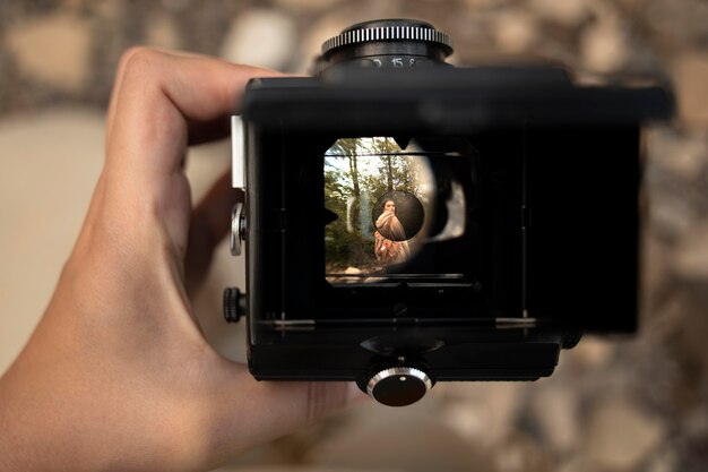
Camera-to-medium format camera near x=431, y=216 range? About 0.306 metres.
Estimate depth: the camera lens near x=388, y=45. About 0.311 metres.
What is the true 3D distance from the medium format camera near x=431, y=216 to the camera lens near x=388, y=45? About 0.051 metres.
checking depth order, the surface at x=693, y=335 or the surface at x=399, y=299 nearer the camera? The surface at x=399, y=299.
Next, the distance between the surface at x=399, y=299 and the surface at x=440, y=312. About 0.013 metres.
The surface at x=440, y=312 — depth? About 0.303 metres.
The surface at x=298, y=263 is how far from the camera? About 0.304 metres.
